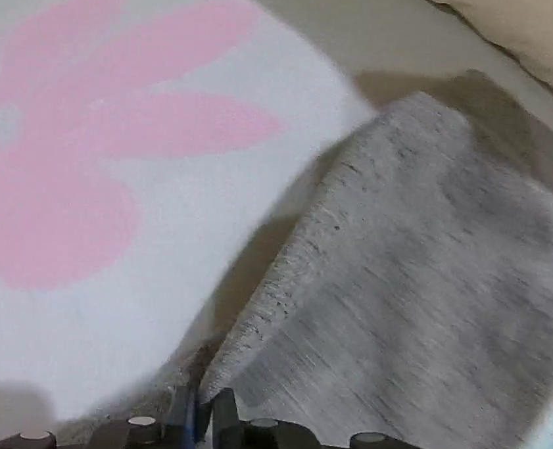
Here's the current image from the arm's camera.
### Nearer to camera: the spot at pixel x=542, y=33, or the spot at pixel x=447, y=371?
spot at pixel x=447, y=371

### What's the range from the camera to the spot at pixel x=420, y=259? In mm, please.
172

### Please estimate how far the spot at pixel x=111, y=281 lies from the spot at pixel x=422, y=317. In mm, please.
117

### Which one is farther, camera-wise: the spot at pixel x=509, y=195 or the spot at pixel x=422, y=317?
spot at pixel x=509, y=195

